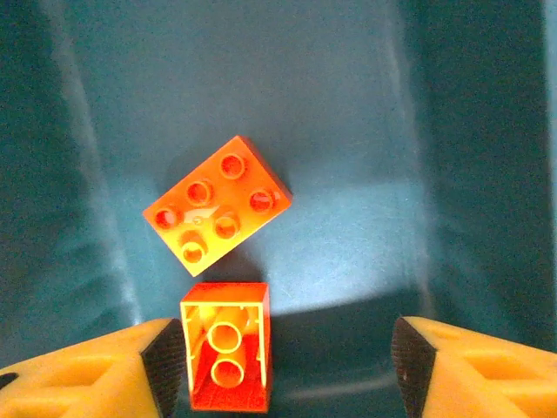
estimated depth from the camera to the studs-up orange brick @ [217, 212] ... 12.5 centimeters
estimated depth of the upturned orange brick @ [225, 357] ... 13.3 centimeters
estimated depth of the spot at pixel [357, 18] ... 12.6 centimeters
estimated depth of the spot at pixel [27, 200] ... 11.7 centimeters
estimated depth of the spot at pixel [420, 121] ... 12.7 centimeters
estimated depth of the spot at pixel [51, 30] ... 13.1 centimeters
